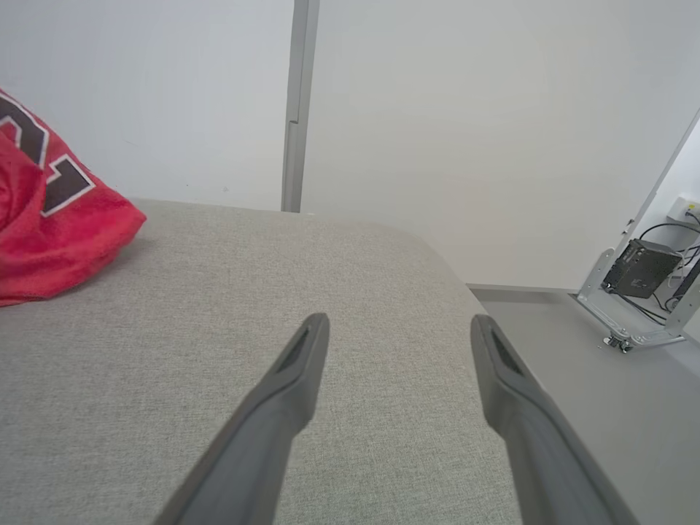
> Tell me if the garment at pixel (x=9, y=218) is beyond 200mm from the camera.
Yes.
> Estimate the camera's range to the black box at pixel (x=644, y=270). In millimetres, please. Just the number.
1139
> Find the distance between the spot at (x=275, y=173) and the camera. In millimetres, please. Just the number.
694
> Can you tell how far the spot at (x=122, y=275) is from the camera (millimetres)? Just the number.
315
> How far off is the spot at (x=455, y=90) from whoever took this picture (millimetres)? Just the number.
682
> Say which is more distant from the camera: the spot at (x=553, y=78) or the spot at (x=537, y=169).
spot at (x=537, y=169)
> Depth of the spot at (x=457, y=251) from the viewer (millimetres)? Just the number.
898
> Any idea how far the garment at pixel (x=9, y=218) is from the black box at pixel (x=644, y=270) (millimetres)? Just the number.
1540
